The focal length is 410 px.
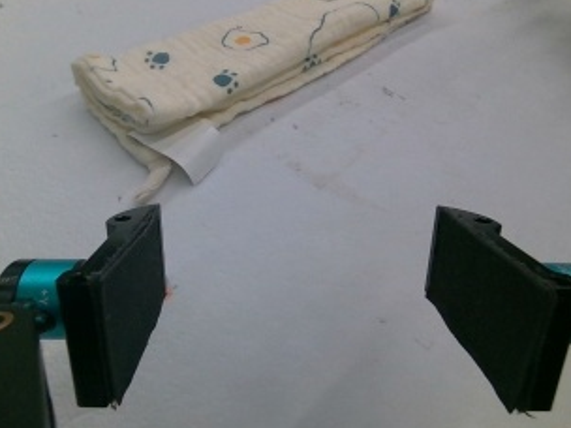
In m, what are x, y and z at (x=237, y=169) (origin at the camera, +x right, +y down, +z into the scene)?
(-0.025, -0.023, 0.208)

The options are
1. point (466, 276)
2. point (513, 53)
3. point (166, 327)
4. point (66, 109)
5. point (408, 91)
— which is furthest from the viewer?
point (513, 53)

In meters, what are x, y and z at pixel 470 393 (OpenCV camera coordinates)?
(0.067, 0.066, 0.154)

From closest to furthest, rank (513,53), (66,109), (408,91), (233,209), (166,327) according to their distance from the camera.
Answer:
(166,327) → (233,209) → (66,109) → (408,91) → (513,53)

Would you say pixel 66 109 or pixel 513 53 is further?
pixel 513 53

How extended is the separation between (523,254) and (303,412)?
0.093 metres

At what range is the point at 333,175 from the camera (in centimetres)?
21.5

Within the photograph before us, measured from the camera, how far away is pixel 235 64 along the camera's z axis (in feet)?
0.745

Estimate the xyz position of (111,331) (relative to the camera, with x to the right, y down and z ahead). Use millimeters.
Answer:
(-31, 21, 71)

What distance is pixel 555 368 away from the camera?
0.073 meters

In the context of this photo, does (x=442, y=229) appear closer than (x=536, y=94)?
Yes

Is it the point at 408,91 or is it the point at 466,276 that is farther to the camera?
the point at 408,91

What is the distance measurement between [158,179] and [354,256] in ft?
0.323

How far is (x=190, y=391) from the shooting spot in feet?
0.458

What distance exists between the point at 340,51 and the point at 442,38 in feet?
0.333

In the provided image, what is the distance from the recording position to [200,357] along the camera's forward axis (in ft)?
0.483

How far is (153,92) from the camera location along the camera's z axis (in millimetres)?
193

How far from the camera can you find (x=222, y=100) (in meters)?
0.215

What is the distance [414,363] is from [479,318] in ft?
0.260

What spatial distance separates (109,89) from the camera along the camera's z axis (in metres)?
0.198

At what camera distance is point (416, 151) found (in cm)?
23.5

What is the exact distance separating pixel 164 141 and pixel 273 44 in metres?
0.097

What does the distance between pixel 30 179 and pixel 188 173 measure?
2.99 inches
